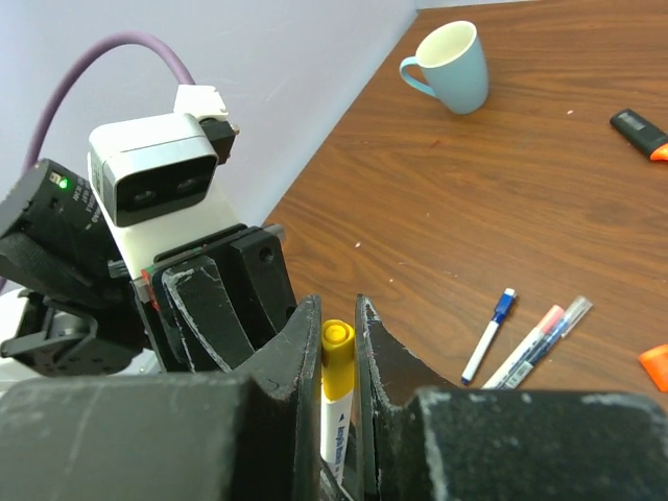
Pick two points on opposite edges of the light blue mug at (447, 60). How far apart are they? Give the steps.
Actual size ≈ 12.0 cm
Edges: (424, 38), (486, 97)
Apparent size = √((486 - 424)² + (97 - 38)²) = 86 px
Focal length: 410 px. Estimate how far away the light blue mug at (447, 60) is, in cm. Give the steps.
Depth = focal length · actual size / apparent size = 410 · 12.0 / 86 = 57.2 cm
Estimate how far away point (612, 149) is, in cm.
45.9
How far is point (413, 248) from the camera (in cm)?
54.2
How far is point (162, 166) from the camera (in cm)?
15.1
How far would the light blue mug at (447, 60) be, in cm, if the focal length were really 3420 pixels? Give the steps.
Depth = focal length · actual size / apparent size = 3420 · 12.0 / 86 = 477.2 cm
